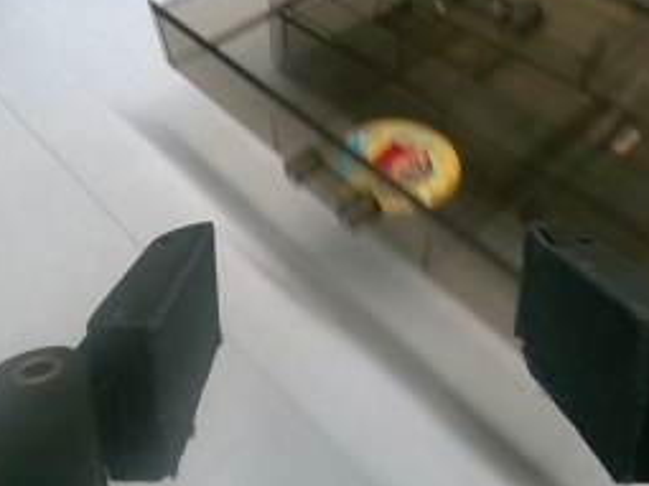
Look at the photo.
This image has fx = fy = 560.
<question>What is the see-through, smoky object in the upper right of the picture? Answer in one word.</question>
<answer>Container</answer>
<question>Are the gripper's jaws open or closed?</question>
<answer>They are open</answer>
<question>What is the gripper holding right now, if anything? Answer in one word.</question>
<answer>Nothing</answer>
<question>Kindly provide the distance between the spot at (19, 59) and the point @ (329, 189). In inches, please. A rough figure will do. Leave out the unit.</question>
<answer>9</answer>
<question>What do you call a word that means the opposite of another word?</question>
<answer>An antonym</answer>
